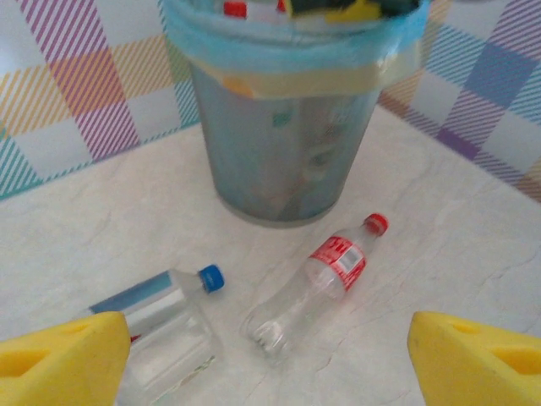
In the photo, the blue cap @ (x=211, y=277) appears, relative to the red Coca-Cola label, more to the left.
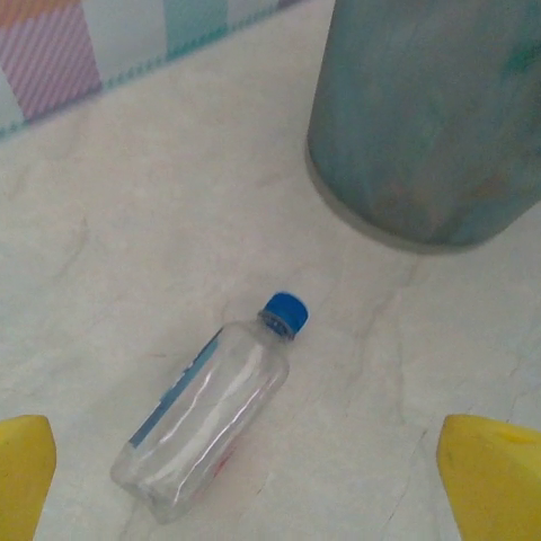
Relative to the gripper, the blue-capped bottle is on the left.
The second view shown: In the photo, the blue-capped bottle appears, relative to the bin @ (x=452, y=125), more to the left.
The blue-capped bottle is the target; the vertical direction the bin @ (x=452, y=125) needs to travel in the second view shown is down.
